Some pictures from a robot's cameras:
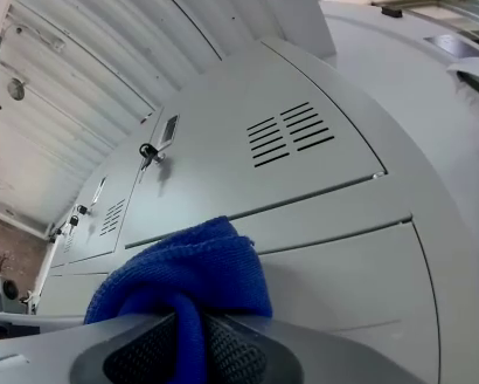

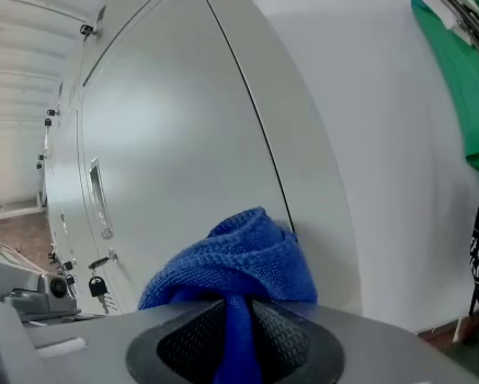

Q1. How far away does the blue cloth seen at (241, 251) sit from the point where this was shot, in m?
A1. approx. 0.088 metres

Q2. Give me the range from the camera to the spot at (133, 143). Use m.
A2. approx. 0.140 metres

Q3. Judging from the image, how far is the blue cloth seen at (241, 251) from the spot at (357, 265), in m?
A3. approx. 0.075 metres

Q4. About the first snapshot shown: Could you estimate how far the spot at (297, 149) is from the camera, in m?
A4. approx. 0.143 metres

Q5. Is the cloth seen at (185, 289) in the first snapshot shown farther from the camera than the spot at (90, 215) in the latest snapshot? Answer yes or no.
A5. no

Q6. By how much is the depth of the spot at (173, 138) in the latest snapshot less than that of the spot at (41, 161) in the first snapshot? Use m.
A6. 1.338 metres

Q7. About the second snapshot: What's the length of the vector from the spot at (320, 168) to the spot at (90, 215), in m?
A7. approx. 0.303 metres

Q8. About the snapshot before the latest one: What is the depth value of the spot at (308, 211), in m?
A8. approx. 0.112 metres

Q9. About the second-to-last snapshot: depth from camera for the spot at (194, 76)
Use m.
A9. approx. 1.285 metres

